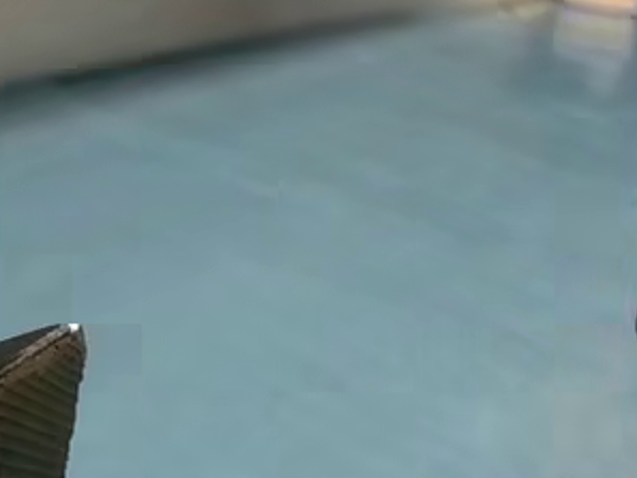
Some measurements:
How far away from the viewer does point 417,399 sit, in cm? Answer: I'd estimate 28.1 centimeters.
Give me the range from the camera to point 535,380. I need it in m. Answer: 0.295 meters from the camera.
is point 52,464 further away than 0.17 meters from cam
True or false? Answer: false
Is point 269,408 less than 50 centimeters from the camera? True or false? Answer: true
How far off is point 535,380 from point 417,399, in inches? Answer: Around 1.8 inches.
